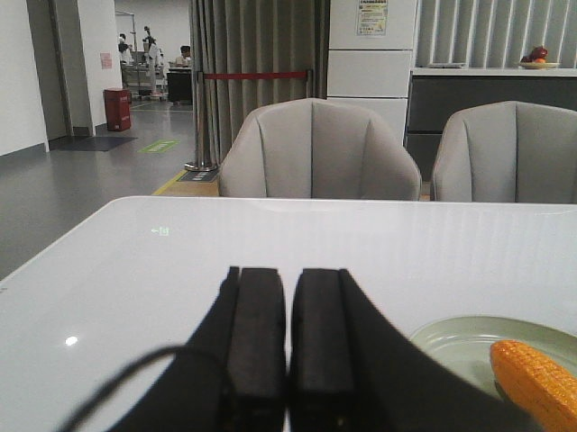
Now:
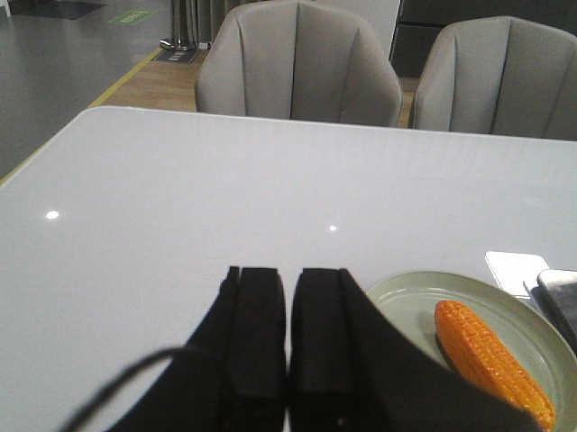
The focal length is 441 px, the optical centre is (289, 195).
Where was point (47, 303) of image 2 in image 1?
[62, 367]
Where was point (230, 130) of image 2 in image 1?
[252, 210]
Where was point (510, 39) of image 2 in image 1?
[518, 120]
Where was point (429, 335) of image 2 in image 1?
[488, 383]
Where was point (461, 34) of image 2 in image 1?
[469, 119]
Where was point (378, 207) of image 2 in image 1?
[410, 267]
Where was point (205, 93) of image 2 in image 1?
[228, 185]
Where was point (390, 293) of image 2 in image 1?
[437, 340]
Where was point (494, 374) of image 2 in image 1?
[572, 409]
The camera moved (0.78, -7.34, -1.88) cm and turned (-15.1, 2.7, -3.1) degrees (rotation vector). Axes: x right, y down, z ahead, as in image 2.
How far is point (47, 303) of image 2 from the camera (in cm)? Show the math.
Match in image 1: (62, 367)
Lens distortion: small
Without the rotation = (62, 367) rotated by (15.1, -2.7, 3.1) degrees = (44, 233)
Shift in y = 233 - 303 = -70 px
Pixels from centre = 233 - 195 = 38 px
Depth = (focal length * move down - pixels from centre * move ahead) / shift = (441 * (-7.34) - 38 * (-1.88)) / (-70) = (-3236.94 - (-71.44)) / (-70) = -3165.5 / (-70) = 45.2 cm
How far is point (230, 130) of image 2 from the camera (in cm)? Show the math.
Match in image 1: (252, 210)
Lens distortion: small
Without the rotation = (252, 210) rotated by (15.1, -2.7, 3.1) degrees = (232, 89)
Shift in y = 89 - 130 = -41 px
Pixels from centre = 89 - 195 = -106 px
Depth = (focal length * move down - pixels from centre * move ahead) / shift = (441 * (-7.34) - (-106) * (-1.88)) / (-41) = (-3236.94 - 199.28) / (-41) = -3436.22 / (-41) = 83.8 cm
